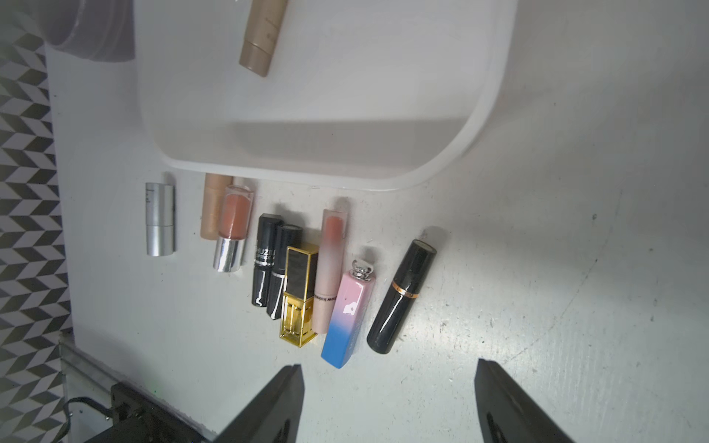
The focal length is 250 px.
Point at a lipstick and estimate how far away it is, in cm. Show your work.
Position in the image: (407, 282)
Endpoints: (376, 351), (425, 242)
Apparent span = √((425 − 376)² + (351 − 242)²) = 120 px
True span ≈ 8.1 cm
Depth = focal length × true span / apparent span = 250 × 8.1 / 120 = 16.9 cm
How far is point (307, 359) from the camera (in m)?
0.223
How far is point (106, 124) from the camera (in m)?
0.322
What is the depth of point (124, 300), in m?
0.339
